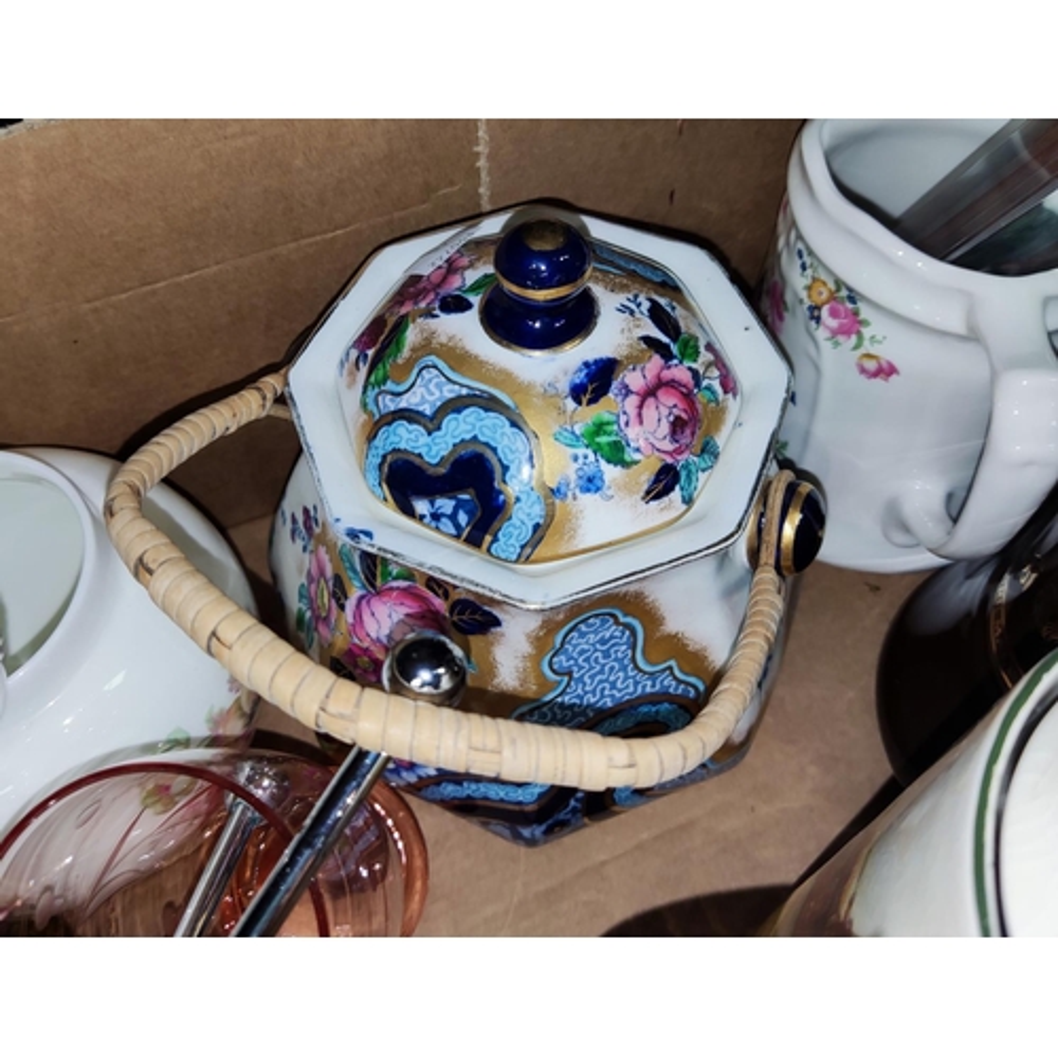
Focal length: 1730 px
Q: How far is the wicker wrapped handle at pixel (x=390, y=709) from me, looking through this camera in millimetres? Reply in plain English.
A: Looks like 411 mm.
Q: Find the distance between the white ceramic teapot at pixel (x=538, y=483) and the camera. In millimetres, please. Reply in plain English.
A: Looks like 447 mm.
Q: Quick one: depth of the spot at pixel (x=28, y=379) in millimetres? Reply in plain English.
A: Its depth is about 538 mm.
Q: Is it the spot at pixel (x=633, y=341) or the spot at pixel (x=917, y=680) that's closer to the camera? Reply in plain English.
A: The spot at pixel (x=633, y=341), by the look of it.
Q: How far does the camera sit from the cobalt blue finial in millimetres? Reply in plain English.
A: Estimated at 433 mm.
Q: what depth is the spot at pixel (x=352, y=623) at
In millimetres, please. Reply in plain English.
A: Roughly 488 mm from the viewpoint.
